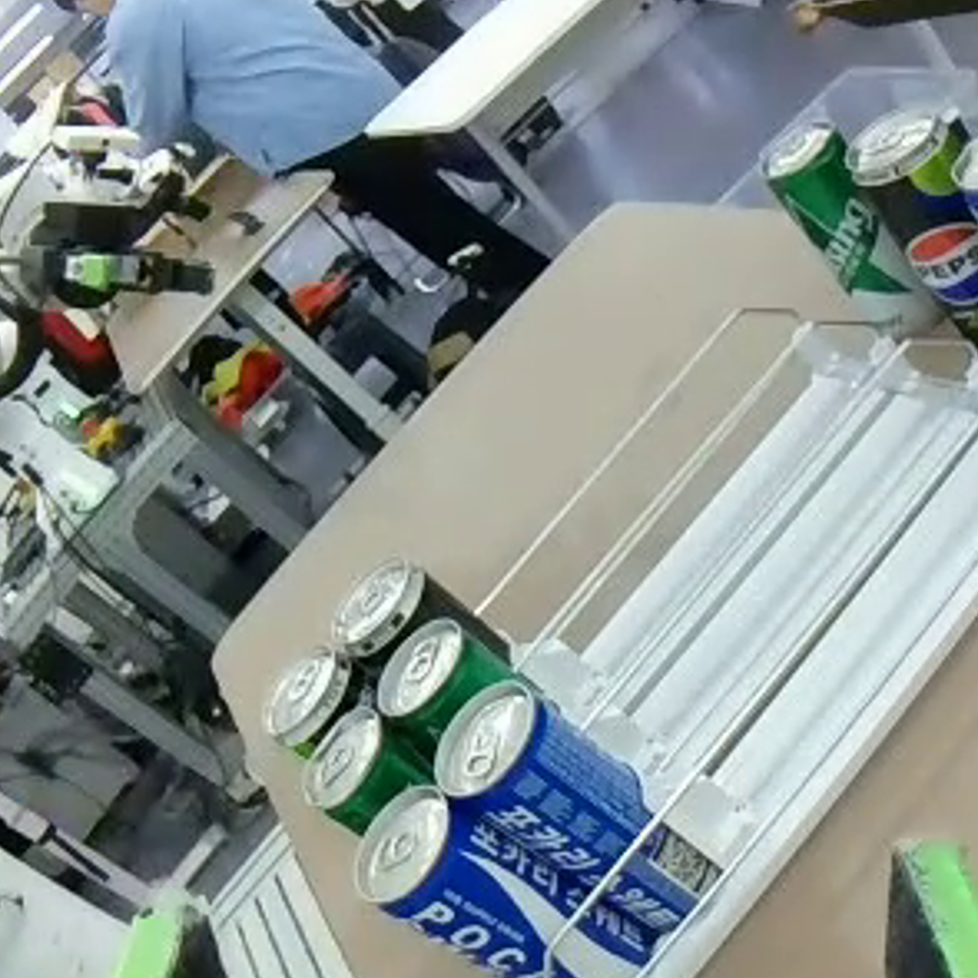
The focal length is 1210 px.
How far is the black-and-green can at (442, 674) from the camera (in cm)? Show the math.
Real size ≈ 5.4 cm
Opposite edges: (388, 723), (480, 641)
Apparent size = √((480 - 388)² + (723 - 641)²) = 123 px
Depth = focal length · real size / apparent size = 1210 · 5.4 / 123 = 53.1 cm
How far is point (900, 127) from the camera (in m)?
0.58
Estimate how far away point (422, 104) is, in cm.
215.0
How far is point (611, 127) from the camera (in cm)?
393.8
